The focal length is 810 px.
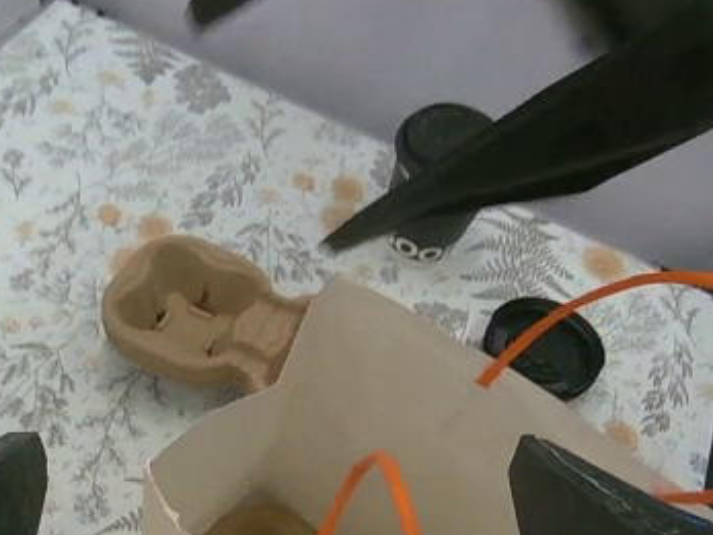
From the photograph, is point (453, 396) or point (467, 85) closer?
point (453, 396)

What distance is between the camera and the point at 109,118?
71.9 centimetres

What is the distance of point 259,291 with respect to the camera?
56.6 cm

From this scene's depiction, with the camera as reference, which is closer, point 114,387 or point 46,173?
point 114,387

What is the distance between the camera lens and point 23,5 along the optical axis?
0.796 m

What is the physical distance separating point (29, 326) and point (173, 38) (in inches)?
15.21

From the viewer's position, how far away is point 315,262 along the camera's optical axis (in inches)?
26.40

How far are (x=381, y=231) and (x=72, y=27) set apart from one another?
0.668 metres

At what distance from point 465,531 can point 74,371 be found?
30.9cm

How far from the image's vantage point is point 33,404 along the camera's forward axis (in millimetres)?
534

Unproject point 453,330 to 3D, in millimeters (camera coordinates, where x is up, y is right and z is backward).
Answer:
(-52, 77, -662)

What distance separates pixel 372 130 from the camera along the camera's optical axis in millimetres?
819

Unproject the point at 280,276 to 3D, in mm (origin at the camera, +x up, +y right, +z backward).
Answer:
(-8, -62, -653)

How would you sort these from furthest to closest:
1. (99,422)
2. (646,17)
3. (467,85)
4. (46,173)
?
(467,85) > (46,173) > (99,422) > (646,17)

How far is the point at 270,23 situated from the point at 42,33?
8.54 inches

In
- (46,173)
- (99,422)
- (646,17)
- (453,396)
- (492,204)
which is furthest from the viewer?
(46,173)

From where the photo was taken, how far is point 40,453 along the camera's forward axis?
0.142 meters

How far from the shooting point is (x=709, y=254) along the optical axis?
2.589 ft

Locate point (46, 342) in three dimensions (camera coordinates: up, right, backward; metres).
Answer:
(-0.054, -0.226, -0.567)

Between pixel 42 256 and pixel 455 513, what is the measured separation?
1.282 feet

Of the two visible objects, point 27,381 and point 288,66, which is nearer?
point 27,381

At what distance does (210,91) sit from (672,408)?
49.3cm

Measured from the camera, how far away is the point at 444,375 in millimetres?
322
